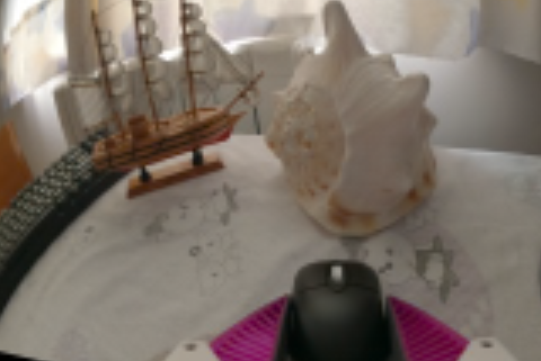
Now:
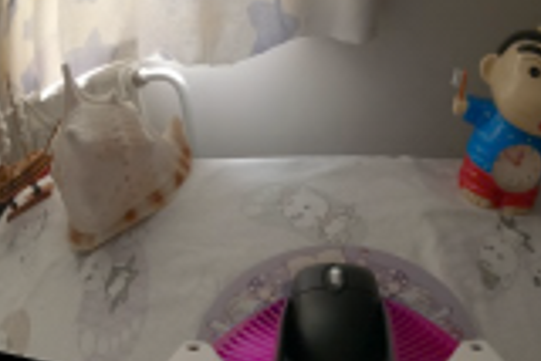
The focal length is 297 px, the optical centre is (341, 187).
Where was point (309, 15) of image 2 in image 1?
[489, 28]
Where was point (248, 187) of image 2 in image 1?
[500, 175]
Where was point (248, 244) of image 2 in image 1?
[534, 221]
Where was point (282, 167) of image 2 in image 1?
[513, 160]
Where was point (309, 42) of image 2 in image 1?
[484, 52]
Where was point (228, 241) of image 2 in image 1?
[518, 219]
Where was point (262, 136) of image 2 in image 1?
hidden
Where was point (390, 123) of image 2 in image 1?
[535, 132]
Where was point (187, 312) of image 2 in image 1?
[524, 280]
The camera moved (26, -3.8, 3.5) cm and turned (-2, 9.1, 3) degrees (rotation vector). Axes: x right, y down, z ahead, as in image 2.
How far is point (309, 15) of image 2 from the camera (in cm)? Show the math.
Match in image 1: (489, 28)
Lens distortion: too large to triangulate
Depth: about 46.9 cm
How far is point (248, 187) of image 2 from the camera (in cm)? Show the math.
Match in image 1: (500, 175)
Lens distortion: too large to triangulate
Depth: about 34.1 cm
